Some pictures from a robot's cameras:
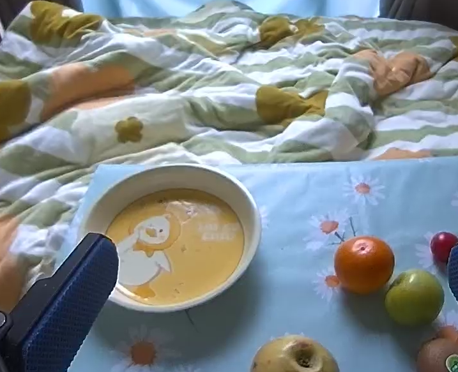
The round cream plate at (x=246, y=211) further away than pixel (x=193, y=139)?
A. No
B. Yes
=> A
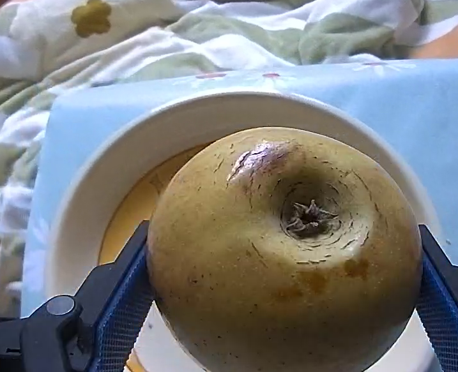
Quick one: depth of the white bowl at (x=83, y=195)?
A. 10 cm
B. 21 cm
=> B
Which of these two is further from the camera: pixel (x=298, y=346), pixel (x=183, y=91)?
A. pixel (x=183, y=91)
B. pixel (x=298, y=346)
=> A
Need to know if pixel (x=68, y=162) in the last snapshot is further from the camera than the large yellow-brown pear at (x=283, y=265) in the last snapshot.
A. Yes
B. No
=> A
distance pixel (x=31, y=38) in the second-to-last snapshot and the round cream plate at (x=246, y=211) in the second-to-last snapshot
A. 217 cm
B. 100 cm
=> B
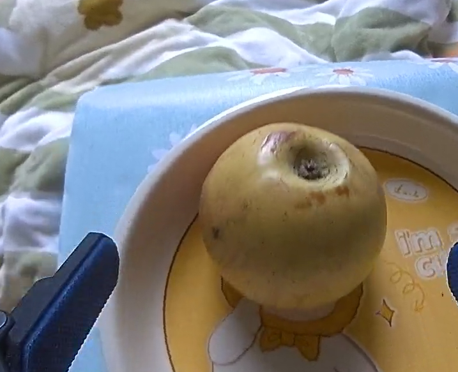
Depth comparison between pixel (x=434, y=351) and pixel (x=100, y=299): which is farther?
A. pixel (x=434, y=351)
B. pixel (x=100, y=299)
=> A
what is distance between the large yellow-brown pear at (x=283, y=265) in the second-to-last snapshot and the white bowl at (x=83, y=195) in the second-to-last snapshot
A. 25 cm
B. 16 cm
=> B
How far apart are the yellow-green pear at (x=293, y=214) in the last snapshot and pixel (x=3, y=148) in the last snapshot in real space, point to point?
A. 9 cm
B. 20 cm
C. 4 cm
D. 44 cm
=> D
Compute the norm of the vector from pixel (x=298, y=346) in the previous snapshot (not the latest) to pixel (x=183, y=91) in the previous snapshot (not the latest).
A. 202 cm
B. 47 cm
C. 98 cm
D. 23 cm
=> D
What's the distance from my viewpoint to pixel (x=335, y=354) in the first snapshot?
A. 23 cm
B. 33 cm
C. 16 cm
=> B
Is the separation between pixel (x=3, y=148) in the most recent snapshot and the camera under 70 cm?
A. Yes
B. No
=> A
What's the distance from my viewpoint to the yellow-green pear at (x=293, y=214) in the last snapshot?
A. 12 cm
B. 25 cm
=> A
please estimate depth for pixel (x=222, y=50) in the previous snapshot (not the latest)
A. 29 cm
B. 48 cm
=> B
